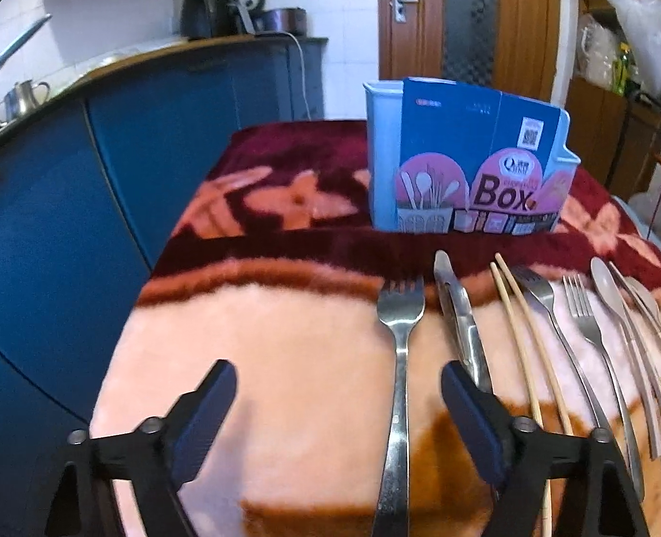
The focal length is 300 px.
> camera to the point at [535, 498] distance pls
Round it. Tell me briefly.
The depth is 0.04 m.
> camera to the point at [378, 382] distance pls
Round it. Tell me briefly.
The depth is 0.14 m.
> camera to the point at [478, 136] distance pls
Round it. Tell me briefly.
The depth is 0.16 m.
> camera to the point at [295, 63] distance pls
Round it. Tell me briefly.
The depth is 1.00 m.
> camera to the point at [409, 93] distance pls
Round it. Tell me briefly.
The depth is 0.15 m.
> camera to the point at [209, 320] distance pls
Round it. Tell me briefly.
The depth is 0.17 m.
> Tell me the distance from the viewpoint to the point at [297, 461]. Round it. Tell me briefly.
I'd say 0.11 m.
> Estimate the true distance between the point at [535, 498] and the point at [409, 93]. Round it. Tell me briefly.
~0.20 m
